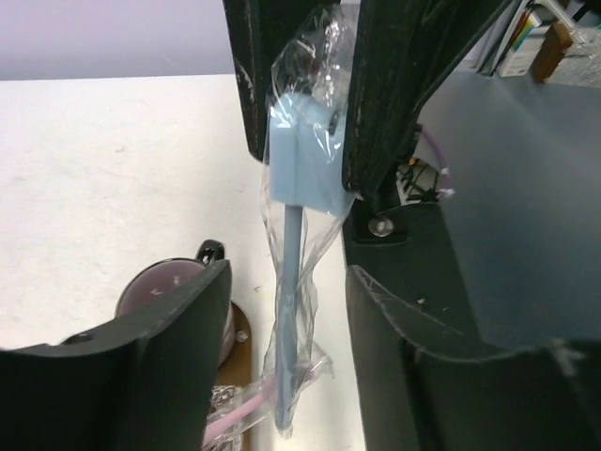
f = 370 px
Operator: Distance of the point at (x=433, y=327) from the lens (inches)? Leave out the unit.
Robot: 3.3
Operator: How much more remote from the camera is the point at (x=18, y=147) than the point at (x=372, y=79) (inches)? Leave out the unit.
Robot: 19.0
Operator: Guess how far the point at (x=485, y=74) is from the lens. Measure in inches. Leave out the unit.
Robot: 26.3
Operator: Checking: how far is the point at (x=487, y=289) from my camera right now (inches)? Leave out the unit.
Robot: 17.1
Operator: Taking depth into account, what's the distance between the point at (x=18, y=147) and the point at (x=487, y=289) (inches)? Leave out the unit.
Robot: 27.2
Operator: quick check: the point at (x=30, y=342) or the point at (x=261, y=119) closer to cam?
Robot: point at (x=261, y=119)
